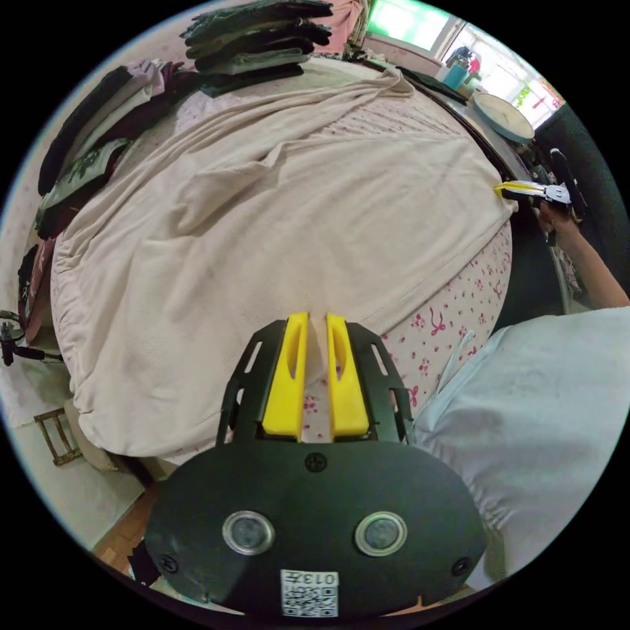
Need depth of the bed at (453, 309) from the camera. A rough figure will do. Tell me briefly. That's 6 inches.
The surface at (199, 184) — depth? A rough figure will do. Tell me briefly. Maybe 5 inches.
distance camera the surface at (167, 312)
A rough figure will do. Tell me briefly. 5 inches or so.
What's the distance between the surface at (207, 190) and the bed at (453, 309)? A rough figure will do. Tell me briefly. Looks like 11 inches.
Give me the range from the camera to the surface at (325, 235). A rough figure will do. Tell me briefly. Close to 6 inches.
